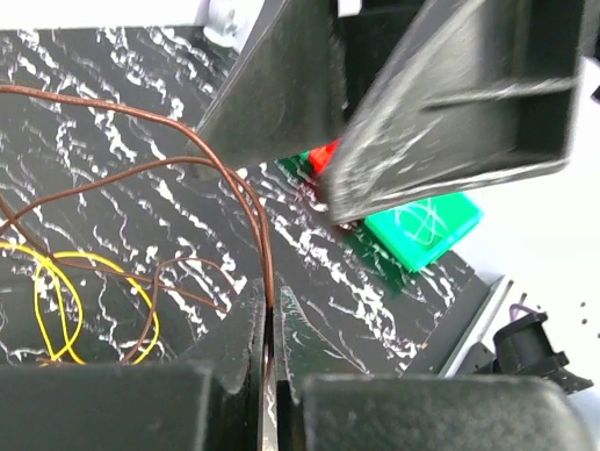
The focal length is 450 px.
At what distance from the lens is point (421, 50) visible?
105mm

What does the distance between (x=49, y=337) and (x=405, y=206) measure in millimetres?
515

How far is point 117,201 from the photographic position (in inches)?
20.10

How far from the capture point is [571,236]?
2.394 feet

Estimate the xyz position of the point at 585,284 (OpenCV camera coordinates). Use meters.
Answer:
(0.459, 0.095, 0.741)

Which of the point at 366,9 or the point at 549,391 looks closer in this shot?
the point at 549,391

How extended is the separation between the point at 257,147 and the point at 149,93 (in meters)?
0.58

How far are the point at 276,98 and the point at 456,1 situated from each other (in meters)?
0.07

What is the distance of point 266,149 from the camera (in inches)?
6.63

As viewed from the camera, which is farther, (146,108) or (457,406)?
(146,108)

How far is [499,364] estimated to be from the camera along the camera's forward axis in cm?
50.0

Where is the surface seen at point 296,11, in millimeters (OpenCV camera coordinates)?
(-1, -77, 164)

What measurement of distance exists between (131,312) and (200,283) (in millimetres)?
84

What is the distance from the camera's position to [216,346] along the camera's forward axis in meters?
0.09

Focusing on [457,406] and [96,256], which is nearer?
[457,406]

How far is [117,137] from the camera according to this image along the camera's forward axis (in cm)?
58.0

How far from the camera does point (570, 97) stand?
127mm
